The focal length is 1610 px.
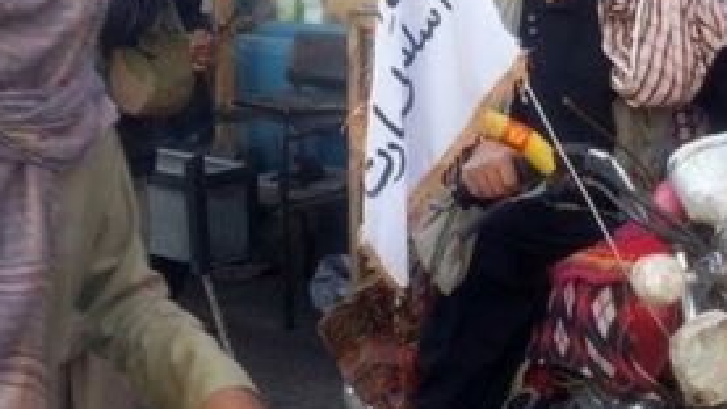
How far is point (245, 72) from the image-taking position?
25.3 feet

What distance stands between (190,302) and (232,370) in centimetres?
467

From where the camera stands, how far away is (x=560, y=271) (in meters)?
3.15

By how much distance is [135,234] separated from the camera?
2288 millimetres

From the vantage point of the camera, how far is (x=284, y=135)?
20.7 ft

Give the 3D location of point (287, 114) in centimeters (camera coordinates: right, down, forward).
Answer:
(-29, -35, 627)

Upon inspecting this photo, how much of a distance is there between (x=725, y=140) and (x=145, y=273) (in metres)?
0.92

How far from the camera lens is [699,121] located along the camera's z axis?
3312 millimetres

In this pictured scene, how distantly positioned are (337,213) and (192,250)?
133 centimetres

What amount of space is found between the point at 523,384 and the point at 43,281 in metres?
1.62

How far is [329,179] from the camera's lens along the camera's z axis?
22.0 ft

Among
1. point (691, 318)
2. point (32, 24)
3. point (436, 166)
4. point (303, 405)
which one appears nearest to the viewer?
point (32, 24)

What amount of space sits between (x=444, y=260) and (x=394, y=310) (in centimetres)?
62

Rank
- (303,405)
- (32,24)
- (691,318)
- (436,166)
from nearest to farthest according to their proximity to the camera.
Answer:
(32,24) → (691,318) → (436,166) → (303,405)

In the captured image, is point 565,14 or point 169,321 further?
point 565,14

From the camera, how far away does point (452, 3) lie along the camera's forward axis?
9.71ft

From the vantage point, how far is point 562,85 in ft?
11.1

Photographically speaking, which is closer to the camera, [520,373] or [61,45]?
[61,45]

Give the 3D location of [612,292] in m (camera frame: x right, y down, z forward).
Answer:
(0.46, 0.16, 2.97)

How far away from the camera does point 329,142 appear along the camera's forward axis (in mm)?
7093

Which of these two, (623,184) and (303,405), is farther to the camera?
(303,405)

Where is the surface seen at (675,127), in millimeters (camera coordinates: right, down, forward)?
(647, -160, 3309)

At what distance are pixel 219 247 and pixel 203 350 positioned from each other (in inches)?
147
